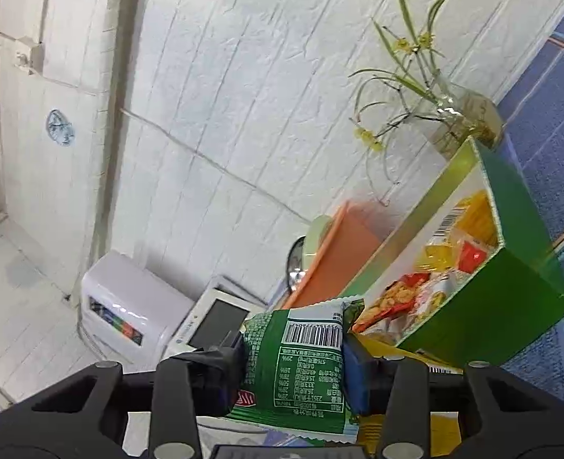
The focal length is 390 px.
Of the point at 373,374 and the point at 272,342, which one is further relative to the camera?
the point at 272,342

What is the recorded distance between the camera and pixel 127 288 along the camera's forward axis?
92.5 cm

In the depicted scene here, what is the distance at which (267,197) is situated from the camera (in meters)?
0.813

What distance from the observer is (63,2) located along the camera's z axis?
70.8 centimetres

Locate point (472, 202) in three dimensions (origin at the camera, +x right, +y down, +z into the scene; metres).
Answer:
(0.166, -0.025, 0.313)

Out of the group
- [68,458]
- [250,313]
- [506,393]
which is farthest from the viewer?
[250,313]

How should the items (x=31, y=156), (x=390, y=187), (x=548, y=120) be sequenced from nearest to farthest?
(x=548, y=120)
(x=390, y=187)
(x=31, y=156)

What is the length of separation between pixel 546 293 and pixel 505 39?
47.4 cm

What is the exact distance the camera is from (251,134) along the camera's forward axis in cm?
74.2

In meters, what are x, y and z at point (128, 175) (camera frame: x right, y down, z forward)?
(-0.387, -0.139, 0.930)

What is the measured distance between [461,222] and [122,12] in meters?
0.725

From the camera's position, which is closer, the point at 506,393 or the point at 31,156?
the point at 506,393

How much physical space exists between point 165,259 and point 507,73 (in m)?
0.934

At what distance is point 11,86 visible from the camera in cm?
93.7

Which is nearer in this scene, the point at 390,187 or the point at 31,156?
the point at 390,187

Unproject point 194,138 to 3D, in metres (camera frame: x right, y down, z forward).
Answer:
(-0.185, -0.192, 0.797)

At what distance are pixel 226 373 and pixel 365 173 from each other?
0.639 metres

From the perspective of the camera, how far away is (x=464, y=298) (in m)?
0.205

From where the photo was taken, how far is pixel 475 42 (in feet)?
1.624

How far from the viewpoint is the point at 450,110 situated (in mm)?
471

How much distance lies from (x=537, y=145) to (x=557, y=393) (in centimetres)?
28.0

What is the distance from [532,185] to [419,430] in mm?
337

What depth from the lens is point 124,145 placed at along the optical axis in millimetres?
880
